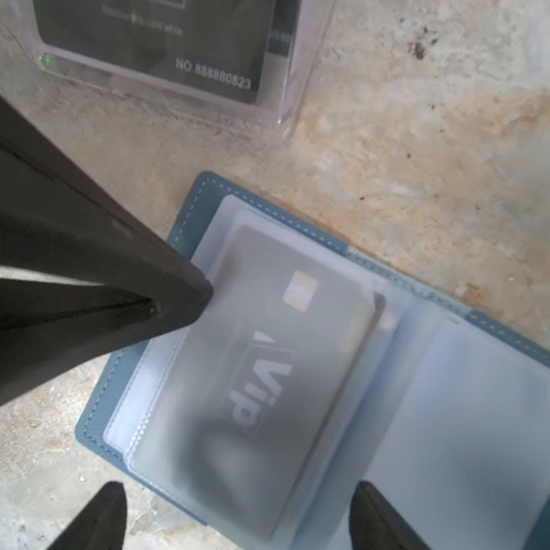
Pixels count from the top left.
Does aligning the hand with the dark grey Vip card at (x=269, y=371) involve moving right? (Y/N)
Y.
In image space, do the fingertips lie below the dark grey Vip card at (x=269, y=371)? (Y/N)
Y.
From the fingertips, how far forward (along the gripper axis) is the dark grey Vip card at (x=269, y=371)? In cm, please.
About 3.3 cm.
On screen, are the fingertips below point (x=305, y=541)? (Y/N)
N.
